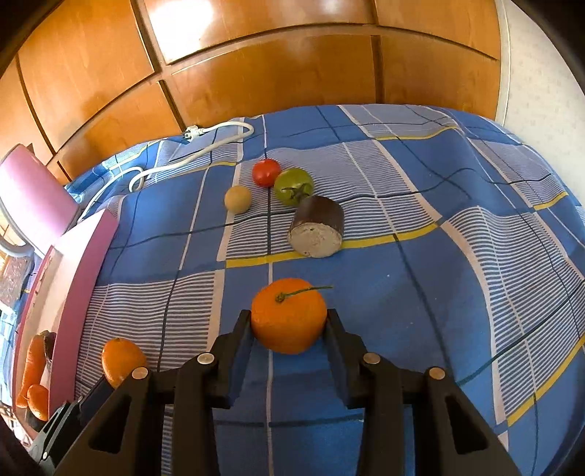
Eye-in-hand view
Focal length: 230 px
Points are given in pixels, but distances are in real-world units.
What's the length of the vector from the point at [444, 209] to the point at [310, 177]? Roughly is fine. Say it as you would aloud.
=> Twelve centimetres.
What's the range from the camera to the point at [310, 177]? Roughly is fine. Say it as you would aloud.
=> Eighteen centimetres.
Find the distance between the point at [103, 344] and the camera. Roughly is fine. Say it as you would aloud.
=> Thirteen centimetres.
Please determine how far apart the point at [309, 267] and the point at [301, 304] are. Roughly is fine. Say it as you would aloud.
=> Five centimetres.
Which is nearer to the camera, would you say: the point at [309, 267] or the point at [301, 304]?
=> The point at [301, 304].
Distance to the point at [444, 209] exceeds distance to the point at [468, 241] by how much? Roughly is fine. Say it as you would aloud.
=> Three centimetres.
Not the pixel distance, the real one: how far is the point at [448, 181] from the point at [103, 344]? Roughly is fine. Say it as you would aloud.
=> Thirty-four centimetres.
